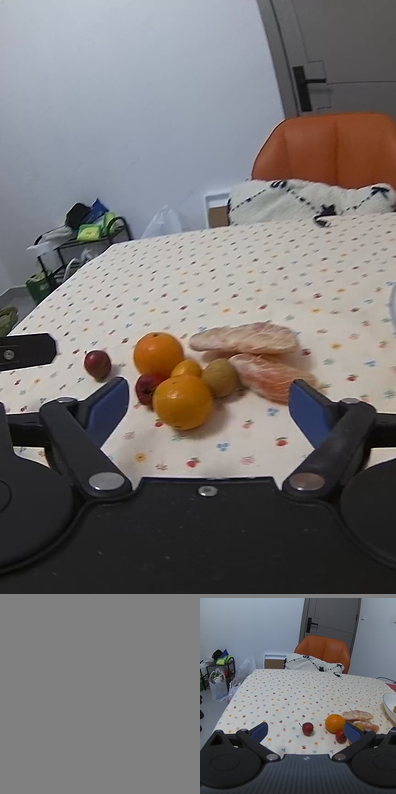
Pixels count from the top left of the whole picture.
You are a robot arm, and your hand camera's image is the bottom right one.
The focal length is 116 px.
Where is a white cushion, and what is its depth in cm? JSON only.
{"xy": [312, 665], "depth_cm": 88.3}
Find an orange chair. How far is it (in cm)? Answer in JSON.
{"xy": [323, 654], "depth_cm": 98.7}
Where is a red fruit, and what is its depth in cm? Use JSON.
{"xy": [307, 728], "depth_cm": 22.0}
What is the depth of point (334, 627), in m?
1.525
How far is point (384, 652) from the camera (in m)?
1.054
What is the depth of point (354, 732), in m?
0.106
